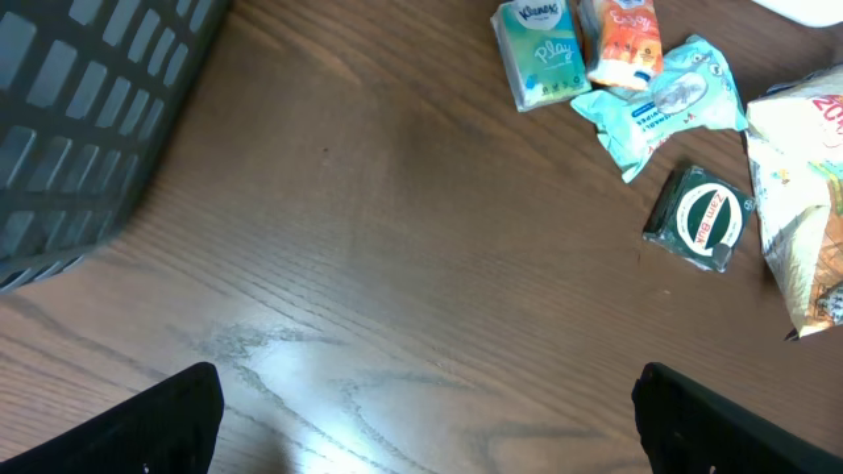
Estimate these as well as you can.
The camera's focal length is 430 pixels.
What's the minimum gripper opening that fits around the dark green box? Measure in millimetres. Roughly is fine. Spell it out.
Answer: Sixty-six millimetres
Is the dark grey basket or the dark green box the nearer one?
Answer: The dark grey basket
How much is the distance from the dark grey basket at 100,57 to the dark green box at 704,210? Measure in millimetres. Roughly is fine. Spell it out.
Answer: Three hundred eighty-five millimetres
